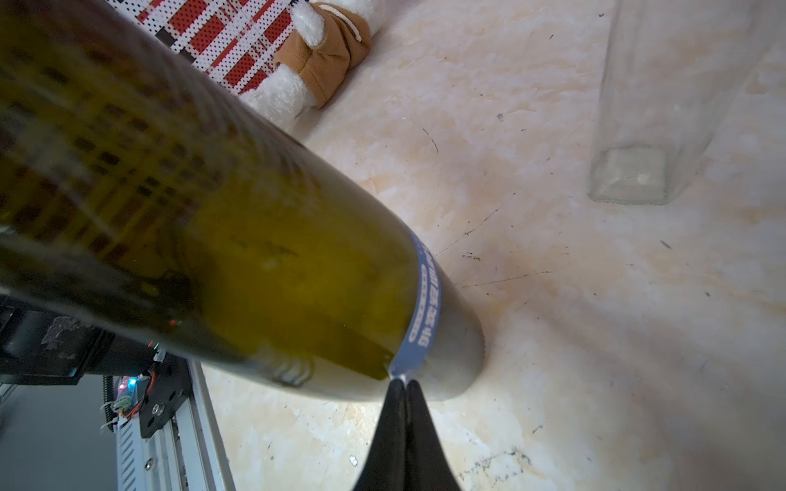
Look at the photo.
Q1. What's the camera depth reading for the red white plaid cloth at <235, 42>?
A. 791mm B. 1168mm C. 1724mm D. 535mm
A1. D

